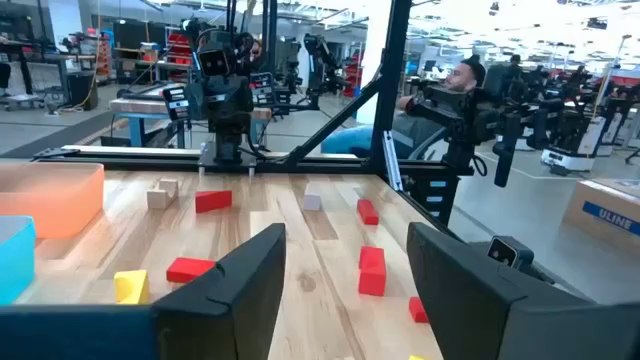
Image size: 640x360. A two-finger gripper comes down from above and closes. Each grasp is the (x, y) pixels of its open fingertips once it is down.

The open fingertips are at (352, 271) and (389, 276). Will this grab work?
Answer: Yes

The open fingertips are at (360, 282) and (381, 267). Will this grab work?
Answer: No

